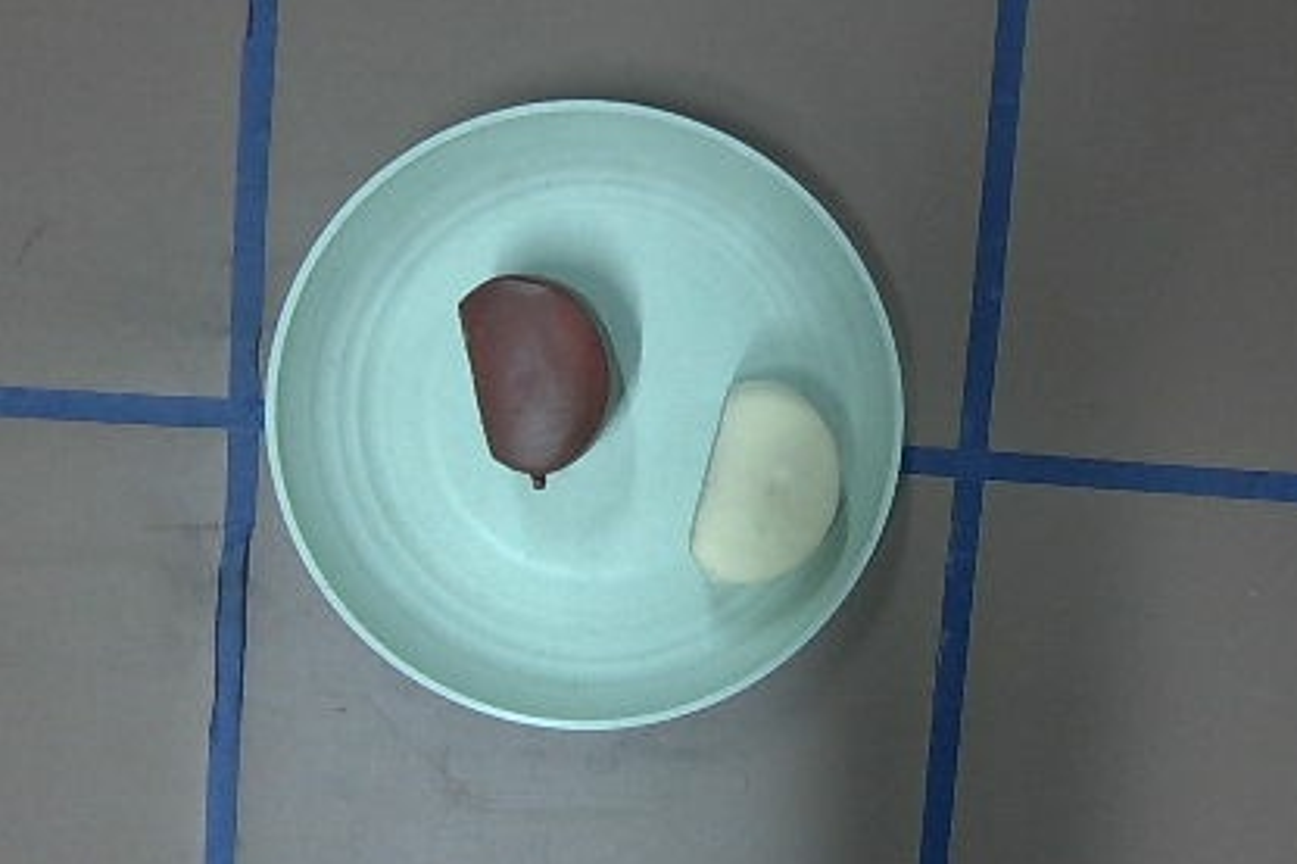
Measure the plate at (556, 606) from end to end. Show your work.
Real span ~ 20.1 cm
Endpoints: (269, 414), (902, 414)
Span in pixels = 902 - 269 = 633 px
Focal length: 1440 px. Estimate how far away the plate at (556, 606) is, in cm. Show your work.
Depth = focal length * real span / span in pixels = 1440 * 20.1 / 633 = 45.7 cm
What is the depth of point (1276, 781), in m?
0.505
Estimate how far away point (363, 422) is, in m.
0.475
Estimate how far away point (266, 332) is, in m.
0.476
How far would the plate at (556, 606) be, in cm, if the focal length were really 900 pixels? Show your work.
Depth = focal length * real span / span in pixels = 900 * 20.1 / 633 = 28.6 cm
